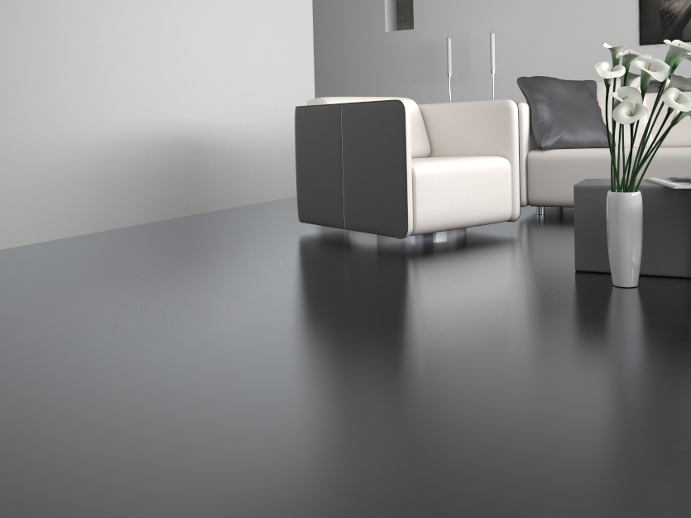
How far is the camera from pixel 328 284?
2580mm

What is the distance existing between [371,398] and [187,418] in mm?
360

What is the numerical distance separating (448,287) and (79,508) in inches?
61.0

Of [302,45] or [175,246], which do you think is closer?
[175,246]

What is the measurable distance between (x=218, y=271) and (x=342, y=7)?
16.8ft

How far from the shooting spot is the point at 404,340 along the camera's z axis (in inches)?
74.9

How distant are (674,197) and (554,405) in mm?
1327

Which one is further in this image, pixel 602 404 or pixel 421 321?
pixel 421 321

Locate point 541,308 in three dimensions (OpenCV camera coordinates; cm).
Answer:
(58, 14, 217)

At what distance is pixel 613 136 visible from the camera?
2.29m

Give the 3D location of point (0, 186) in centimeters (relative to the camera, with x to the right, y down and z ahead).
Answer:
(-166, -35, 351)

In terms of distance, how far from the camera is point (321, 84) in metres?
7.50

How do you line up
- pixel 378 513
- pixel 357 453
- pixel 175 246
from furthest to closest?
pixel 175 246, pixel 357 453, pixel 378 513

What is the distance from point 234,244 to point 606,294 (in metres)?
1.81

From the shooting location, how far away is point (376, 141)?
3.25 metres

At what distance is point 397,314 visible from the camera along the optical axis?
216 cm

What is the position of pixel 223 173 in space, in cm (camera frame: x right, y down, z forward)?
(-84, -59, 498)

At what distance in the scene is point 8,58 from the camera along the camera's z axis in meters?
3.47

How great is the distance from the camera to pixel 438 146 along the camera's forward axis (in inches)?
155

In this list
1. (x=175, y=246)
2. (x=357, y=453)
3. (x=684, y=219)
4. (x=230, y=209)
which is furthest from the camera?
(x=230, y=209)

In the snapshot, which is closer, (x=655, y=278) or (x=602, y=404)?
(x=602, y=404)

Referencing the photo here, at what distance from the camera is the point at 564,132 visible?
4155 mm

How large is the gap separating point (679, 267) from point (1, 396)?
6.84 feet
